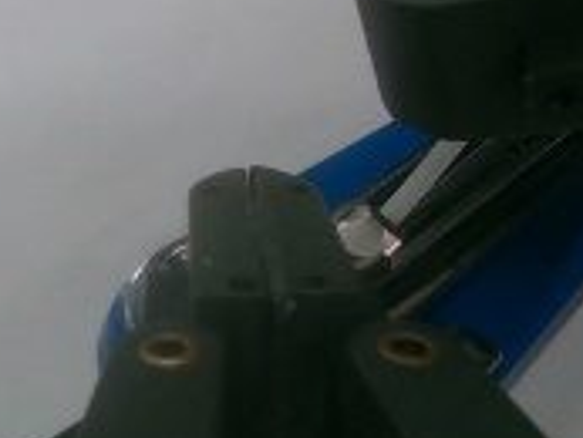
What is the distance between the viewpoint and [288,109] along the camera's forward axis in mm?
185

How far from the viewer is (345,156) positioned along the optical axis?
0.16 meters

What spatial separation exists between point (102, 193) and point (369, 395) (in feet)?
0.35

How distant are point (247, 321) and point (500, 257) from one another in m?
0.08

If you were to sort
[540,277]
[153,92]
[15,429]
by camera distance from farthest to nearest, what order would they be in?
[153,92], [540,277], [15,429]

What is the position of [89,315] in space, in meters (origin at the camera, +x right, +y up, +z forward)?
(-0.039, -0.019, 0.138)

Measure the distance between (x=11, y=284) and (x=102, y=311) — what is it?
1.9 centimetres

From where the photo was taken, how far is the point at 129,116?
0.17m

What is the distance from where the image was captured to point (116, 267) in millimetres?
146

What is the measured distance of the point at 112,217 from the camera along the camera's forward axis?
15.4cm

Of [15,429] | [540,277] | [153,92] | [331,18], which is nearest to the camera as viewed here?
[15,429]

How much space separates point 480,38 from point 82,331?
88 mm

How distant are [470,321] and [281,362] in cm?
6.4

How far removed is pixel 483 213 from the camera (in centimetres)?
13.5

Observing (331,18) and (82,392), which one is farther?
(331,18)

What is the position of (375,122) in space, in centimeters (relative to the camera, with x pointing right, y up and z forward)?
(2.0, 2.4, 18.6)

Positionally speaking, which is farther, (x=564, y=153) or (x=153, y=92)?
(x=153, y=92)

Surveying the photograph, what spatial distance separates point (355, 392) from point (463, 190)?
0.07 meters

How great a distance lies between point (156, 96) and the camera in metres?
0.18

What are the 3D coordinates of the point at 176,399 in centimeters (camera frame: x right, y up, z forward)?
(-1.0, -1.5, 6.1)

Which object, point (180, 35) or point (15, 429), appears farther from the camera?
point (180, 35)

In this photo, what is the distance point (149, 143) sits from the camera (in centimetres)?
17.0

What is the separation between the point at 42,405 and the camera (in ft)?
0.41
